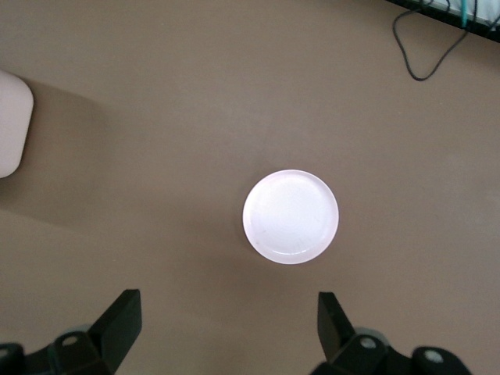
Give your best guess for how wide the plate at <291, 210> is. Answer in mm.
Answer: 186
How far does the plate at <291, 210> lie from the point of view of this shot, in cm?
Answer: 59.8
